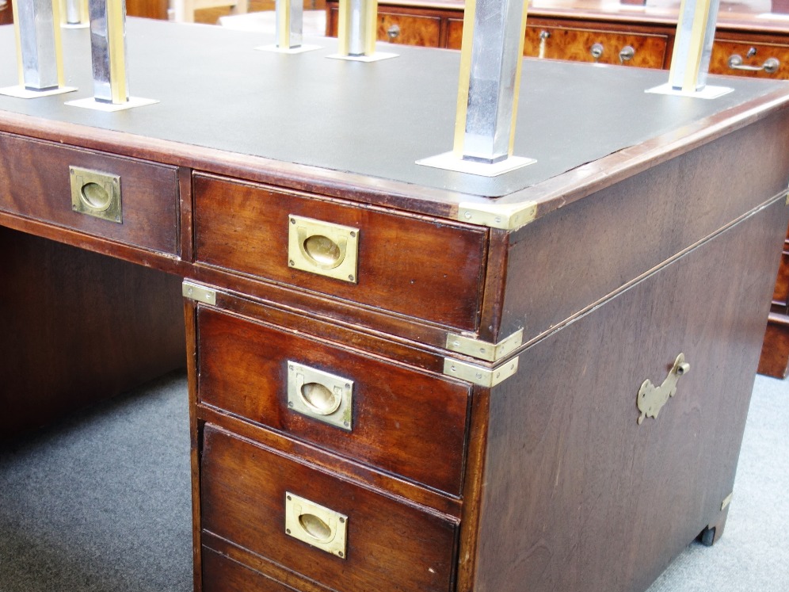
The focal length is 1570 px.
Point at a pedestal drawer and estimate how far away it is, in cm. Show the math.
Location: (379, 253)
Edges: (193, 214), (482, 285)
Size in pixels = sqrt((482 - 193)**2 + (285 - 214)**2) = 298 px
Physical size ~ 38.6 cm
Distance = focal length * physical size / size in pixels = 1570 * 38.6 / 298 = 203.4 cm
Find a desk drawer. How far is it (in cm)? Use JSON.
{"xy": [18, 177], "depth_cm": 241.2}
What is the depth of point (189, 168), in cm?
216.2
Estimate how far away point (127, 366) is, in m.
3.592
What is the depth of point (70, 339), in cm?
340.7
